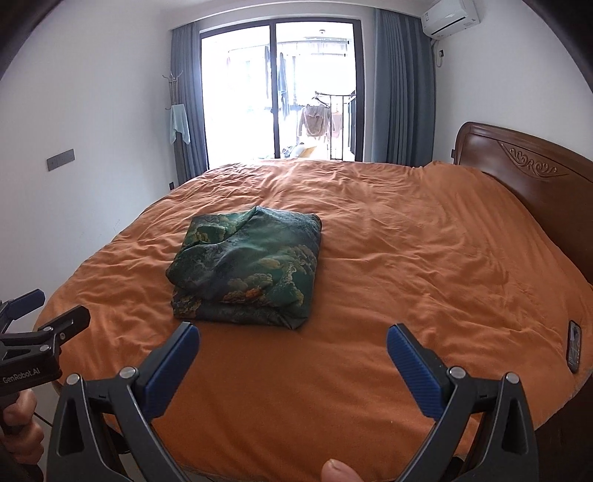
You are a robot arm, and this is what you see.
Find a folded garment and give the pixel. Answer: column 248, row 267
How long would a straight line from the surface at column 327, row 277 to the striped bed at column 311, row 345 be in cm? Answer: I don't see a striped bed.
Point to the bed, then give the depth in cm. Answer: column 408, row 297, 42.0 cm
